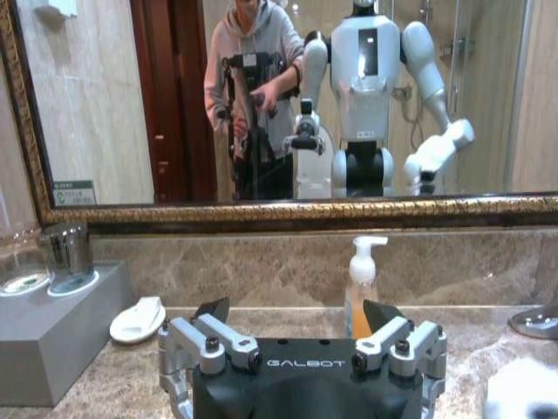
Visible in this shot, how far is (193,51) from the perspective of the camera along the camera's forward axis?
1.33 m

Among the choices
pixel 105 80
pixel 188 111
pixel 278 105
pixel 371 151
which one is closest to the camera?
pixel 105 80

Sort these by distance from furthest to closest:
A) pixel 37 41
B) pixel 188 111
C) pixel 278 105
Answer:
pixel 188 111
pixel 278 105
pixel 37 41

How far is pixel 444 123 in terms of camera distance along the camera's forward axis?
0.80 metres

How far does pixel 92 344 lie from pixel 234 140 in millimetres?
881

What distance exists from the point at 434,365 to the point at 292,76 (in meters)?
0.96

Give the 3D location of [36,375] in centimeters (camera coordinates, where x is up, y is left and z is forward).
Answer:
(-13.9, 27.8, 31.5)

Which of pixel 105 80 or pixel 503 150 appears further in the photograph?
pixel 503 150

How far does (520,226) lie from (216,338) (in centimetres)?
47.0

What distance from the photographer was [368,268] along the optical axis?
34.3cm

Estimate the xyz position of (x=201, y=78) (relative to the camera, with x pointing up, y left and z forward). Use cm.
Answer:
(48.2, 39.2, 135.1)

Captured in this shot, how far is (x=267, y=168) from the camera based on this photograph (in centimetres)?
117.2

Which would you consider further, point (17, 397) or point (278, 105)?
point (278, 105)

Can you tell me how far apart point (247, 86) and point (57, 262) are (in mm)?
861

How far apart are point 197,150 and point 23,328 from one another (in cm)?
114.9

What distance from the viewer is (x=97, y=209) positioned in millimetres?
443

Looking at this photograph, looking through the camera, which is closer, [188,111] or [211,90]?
[211,90]

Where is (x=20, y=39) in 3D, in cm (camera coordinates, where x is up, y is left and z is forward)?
(18.6, 38.0, 40.7)

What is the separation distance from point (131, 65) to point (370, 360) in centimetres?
90.7

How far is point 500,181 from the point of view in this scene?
1615 mm

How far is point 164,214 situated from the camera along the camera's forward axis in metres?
0.43

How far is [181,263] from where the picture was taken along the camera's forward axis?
448 mm

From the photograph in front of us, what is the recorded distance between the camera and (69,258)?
395 mm
